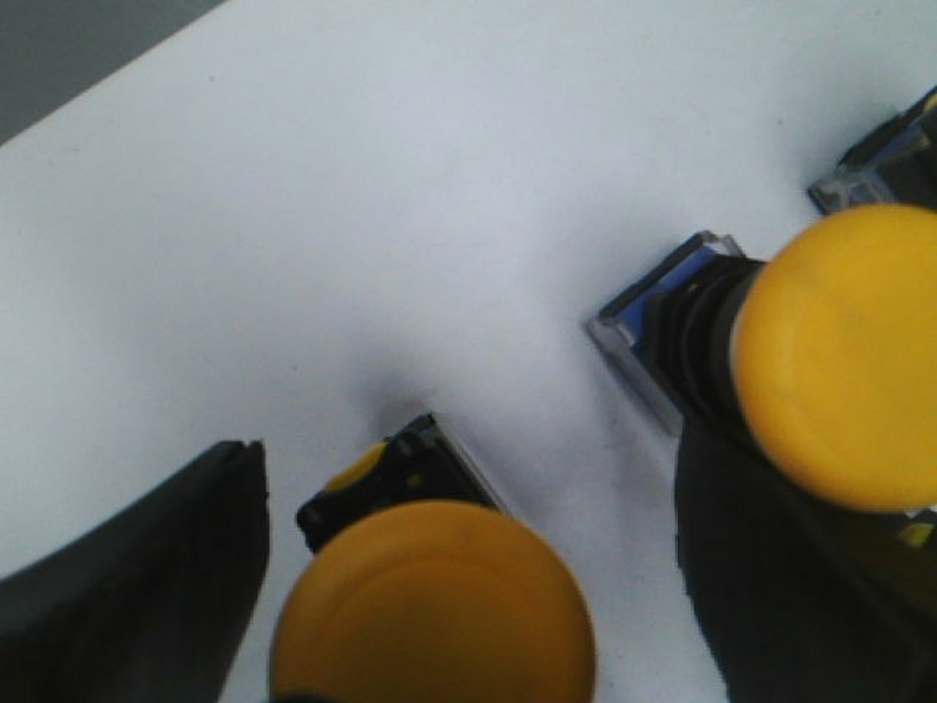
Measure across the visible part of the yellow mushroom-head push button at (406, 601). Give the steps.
True span ≈ 3.5 cm
Edges: (287, 601), (584, 601)
Span in pixels = 584 - 287 = 297 px
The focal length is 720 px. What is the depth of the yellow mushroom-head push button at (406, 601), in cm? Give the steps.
Distance = focal length · true span / span in pixels = 720 · 3.5 / 297 = 8.5 cm
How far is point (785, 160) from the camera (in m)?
0.165
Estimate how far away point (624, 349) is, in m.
0.142
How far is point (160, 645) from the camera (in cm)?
8.3
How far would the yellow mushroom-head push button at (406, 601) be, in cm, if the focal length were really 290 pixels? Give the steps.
Distance = focal length · true span / span in pixels = 290 · 3.5 / 297 = 3.4 cm
